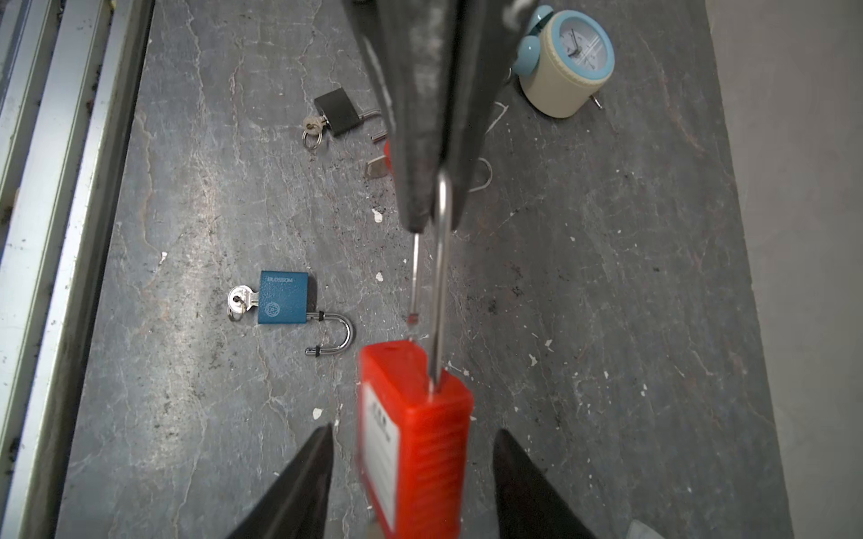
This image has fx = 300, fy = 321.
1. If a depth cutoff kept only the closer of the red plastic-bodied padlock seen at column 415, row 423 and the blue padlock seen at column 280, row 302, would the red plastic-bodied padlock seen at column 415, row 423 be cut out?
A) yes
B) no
B
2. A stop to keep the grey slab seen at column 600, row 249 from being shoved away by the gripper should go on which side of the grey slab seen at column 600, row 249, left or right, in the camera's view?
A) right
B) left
A
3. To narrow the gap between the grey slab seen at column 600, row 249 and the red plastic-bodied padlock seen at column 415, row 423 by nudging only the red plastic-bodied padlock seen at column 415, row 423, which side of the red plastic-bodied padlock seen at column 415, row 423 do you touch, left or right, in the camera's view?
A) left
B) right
A
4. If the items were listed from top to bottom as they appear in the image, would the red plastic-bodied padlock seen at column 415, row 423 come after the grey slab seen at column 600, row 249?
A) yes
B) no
A
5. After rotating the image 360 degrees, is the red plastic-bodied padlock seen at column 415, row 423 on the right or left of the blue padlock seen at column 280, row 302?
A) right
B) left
A
